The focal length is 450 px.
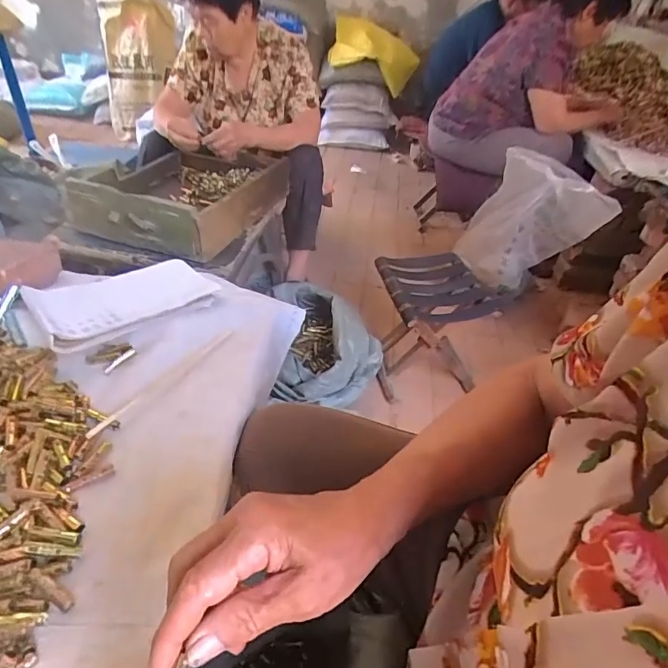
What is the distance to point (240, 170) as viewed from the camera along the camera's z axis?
48.46 inches

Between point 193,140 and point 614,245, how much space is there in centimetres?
144.3

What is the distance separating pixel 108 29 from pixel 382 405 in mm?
2238

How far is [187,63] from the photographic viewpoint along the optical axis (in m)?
1.299

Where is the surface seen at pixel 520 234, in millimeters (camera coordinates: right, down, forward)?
(566, -302, 1371)

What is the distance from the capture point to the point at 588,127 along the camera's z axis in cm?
173.5

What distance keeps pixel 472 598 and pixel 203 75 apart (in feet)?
4.720

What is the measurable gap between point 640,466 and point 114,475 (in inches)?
15.44

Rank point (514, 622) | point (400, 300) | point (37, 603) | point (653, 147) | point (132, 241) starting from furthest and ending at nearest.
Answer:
point (653, 147) → point (400, 300) → point (132, 241) → point (37, 603) → point (514, 622)

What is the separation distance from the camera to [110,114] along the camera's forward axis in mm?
2441

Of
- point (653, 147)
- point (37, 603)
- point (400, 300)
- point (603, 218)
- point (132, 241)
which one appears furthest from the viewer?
point (653, 147)

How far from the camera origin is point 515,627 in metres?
0.210

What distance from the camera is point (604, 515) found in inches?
7.98

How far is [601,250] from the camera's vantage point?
5.295ft

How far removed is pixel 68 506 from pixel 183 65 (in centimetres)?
132.4

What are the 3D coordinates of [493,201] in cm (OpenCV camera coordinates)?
(50.0, -41.4, 141.6)

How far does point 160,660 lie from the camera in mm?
219

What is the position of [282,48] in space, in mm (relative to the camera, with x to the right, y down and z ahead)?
(-144, -801, 1270)

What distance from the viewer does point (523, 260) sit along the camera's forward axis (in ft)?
4.663

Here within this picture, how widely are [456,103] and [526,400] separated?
1691mm

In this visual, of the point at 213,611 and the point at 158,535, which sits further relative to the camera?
the point at 158,535

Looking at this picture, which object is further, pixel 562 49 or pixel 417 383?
pixel 562 49

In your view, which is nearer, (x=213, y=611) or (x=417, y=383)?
(x=213, y=611)
